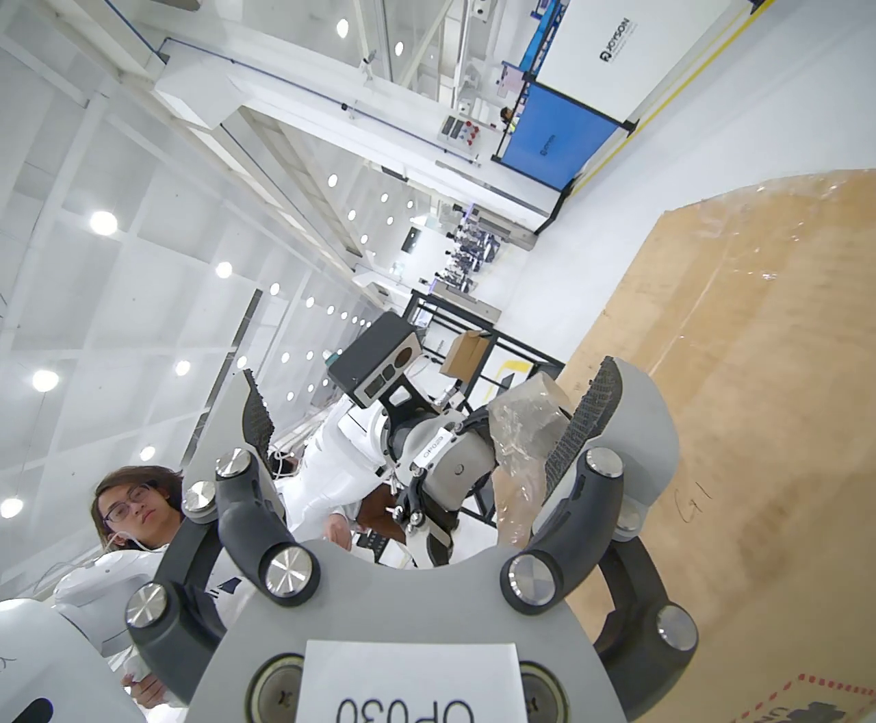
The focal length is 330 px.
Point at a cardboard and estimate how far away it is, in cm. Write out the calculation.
Pixel: (467, 350)
Endpoints: (453, 377), (476, 331)
Span in pixels = √((476 - 453)² + (377 - 331)²) = 51 px
Real span ≈ 22.3 cm
Distance = focal length × real span / span in pixels = 330 × 22.3 / 51 = 144.3 cm
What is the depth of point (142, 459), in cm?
408.4
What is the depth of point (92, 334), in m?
3.198
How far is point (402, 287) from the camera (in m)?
5.780
